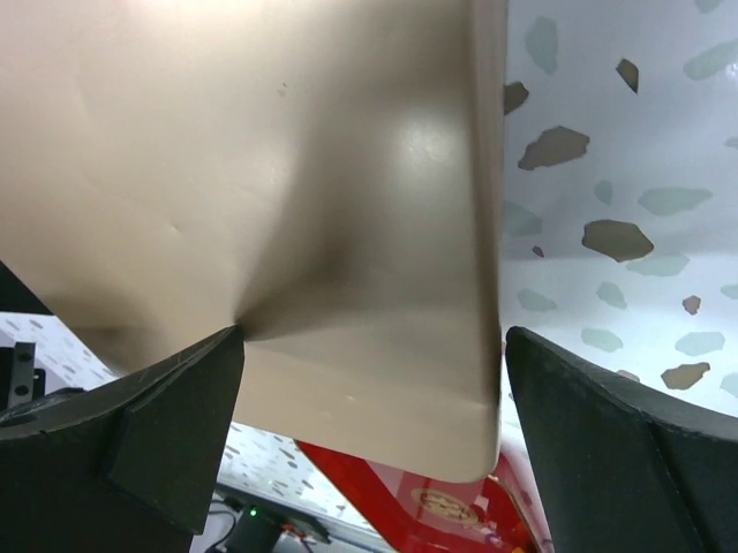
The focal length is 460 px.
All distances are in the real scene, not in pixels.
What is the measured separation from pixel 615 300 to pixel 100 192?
6.69 inches

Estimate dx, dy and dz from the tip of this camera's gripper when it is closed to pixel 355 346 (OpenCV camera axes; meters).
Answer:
(-0.005, 0.000, -0.016)

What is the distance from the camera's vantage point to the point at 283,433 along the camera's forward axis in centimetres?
19.7

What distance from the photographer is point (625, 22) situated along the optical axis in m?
0.10

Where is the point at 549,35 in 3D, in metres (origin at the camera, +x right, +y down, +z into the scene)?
(0.043, -0.063, 0.113)

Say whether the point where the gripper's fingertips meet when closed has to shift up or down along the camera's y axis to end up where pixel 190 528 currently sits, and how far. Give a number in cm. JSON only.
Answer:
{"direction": "down", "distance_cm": 4.1}

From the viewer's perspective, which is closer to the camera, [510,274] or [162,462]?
[162,462]

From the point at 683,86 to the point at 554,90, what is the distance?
0.03 metres

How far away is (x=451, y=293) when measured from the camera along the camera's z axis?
0.10m

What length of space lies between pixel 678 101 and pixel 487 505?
0.976 ft

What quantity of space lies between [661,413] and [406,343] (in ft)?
0.20

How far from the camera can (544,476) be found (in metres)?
0.12

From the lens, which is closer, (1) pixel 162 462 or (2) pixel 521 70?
(1) pixel 162 462

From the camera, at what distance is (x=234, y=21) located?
7.7cm

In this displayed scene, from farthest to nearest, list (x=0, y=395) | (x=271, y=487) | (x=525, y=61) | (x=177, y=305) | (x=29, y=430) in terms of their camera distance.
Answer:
(x=271, y=487) > (x=0, y=395) > (x=177, y=305) > (x=525, y=61) > (x=29, y=430)

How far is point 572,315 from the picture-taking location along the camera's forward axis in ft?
0.57

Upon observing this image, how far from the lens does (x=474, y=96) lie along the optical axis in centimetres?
7.2

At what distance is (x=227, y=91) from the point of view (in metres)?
0.09

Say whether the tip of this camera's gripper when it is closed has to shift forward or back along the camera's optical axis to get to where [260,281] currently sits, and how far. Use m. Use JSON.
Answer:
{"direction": "back", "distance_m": 0.021}

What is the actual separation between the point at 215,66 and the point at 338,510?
1.739 feet

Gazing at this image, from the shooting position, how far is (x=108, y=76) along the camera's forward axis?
9.8 cm

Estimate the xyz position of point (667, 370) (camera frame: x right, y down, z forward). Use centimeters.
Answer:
(11.3, 3.4, 17.5)

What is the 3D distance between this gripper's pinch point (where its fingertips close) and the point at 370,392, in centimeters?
1.8

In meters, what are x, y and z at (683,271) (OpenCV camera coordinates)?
(0.097, -0.004, 0.143)

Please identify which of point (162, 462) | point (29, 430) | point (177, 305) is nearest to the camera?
point (29, 430)

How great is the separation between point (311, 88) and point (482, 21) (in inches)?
1.18

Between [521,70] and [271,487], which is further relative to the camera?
[271,487]
